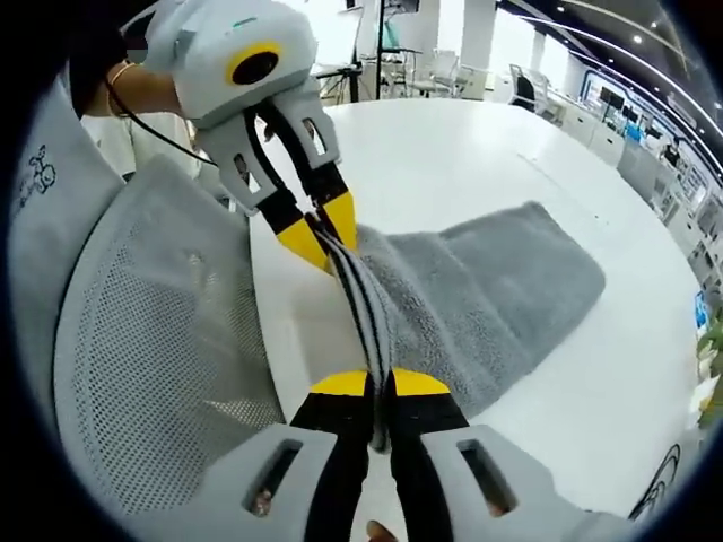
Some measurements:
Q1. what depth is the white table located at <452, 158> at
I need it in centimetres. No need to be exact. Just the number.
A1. 40

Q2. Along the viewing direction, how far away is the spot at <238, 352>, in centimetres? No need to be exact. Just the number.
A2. 19

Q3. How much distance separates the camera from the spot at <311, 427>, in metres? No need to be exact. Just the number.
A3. 0.06

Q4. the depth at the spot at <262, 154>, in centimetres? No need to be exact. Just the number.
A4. 13

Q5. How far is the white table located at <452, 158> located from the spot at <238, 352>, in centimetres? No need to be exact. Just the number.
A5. 45

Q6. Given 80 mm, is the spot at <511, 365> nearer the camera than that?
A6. no

